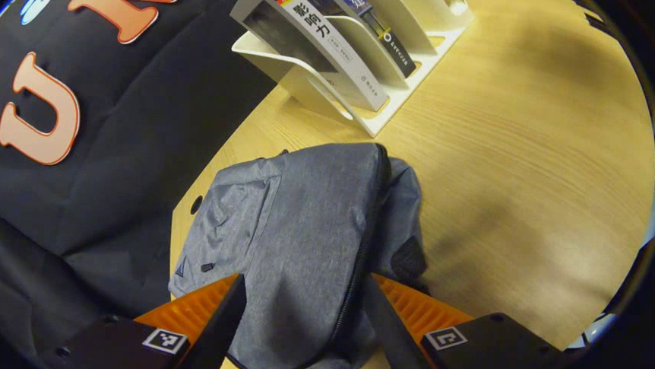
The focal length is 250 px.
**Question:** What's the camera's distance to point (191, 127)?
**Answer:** 22.5 in

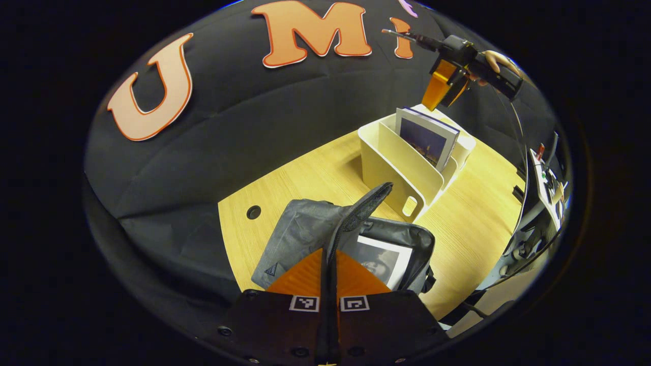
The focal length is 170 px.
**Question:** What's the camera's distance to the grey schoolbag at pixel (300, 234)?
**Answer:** 15.3 in

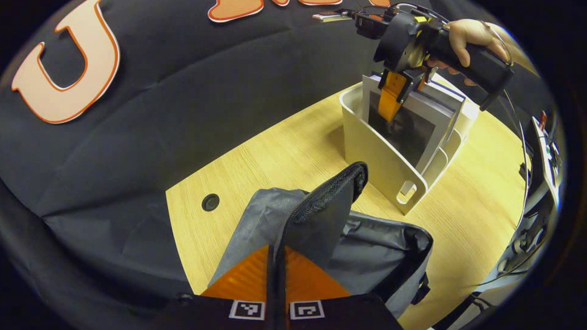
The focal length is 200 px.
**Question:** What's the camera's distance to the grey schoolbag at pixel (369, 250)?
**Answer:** 12.2 in

